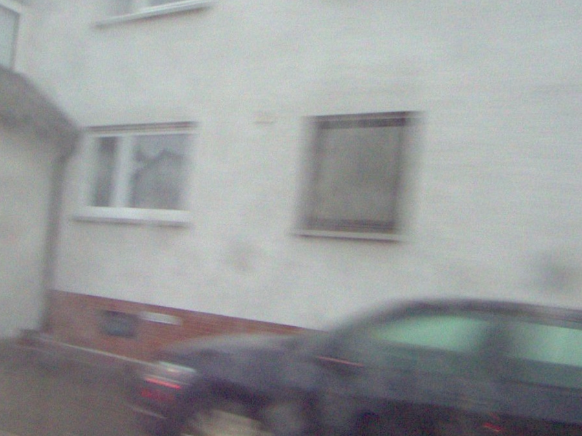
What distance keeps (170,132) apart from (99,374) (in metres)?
3.28

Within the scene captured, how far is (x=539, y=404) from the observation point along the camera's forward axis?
3.79 m

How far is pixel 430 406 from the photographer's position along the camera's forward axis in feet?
12.6

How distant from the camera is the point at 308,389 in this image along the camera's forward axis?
13.3 feet

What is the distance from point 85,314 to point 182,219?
2.00m

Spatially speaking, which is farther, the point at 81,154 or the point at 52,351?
the point at 81,154

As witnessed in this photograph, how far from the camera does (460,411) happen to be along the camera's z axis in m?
3.85

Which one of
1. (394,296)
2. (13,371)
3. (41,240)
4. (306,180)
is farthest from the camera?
(41,240)

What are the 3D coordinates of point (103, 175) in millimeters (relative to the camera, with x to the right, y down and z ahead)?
(-2878, -654, 9557)

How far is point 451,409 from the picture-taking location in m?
3.87

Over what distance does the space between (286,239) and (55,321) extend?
3809 mm

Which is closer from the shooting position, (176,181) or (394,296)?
(394,296)

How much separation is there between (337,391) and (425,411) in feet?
1.66

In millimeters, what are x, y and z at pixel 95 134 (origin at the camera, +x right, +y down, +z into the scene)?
(-2868, -1211, 9186)

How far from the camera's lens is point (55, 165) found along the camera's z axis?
9152mm

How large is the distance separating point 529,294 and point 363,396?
3.16 m

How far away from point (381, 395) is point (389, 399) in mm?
50

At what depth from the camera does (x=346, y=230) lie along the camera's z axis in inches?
294

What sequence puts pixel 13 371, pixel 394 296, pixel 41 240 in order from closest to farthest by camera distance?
pixel 394 296, pixel 13 371, pixel 41 240

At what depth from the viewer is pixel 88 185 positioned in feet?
30.0

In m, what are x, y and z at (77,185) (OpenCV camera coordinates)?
(-3.16, -0.49, 9.15)

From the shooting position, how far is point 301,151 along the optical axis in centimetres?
772

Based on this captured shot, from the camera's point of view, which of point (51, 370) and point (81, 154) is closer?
point (51, 370)
